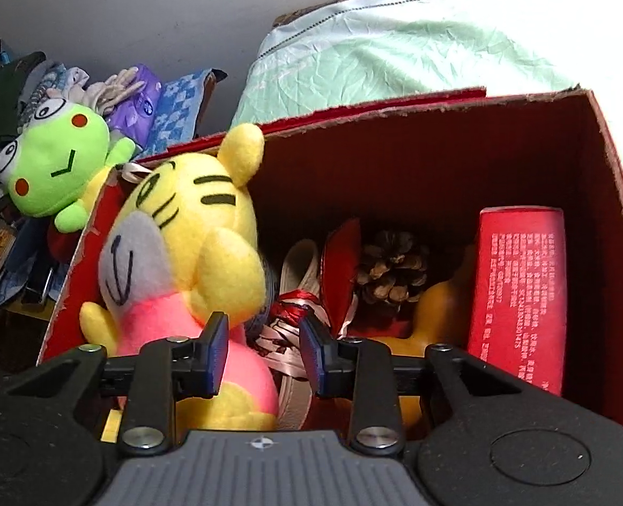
distance camera to the point at 127,370: 3.3 inches
less depth (the point at 91,241 vs the point at 501,290): the point at 501,290
the point at 519,365 depth (from camera): 5.7 inches
measured distance the point at 127,370 to the point at 501,290: 6.0 inches
the point at 535,142 depth estimate: 6.5 inches
the point at 161,269 z distance from camera: 7.0 inches
